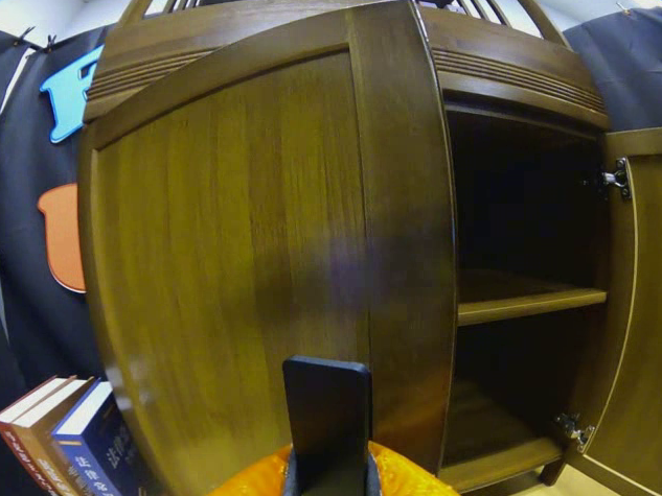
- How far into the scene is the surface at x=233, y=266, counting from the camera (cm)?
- About 16.5 cm from the camera.
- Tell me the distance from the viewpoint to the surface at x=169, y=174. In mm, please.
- Looks like 168 mm.
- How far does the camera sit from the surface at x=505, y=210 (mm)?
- Roughly 485 mm.
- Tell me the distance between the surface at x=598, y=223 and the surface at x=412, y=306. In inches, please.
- I'd say 13.1 in.
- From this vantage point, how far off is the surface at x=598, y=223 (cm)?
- The depth is 30.1 cm.
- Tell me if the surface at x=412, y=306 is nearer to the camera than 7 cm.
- no
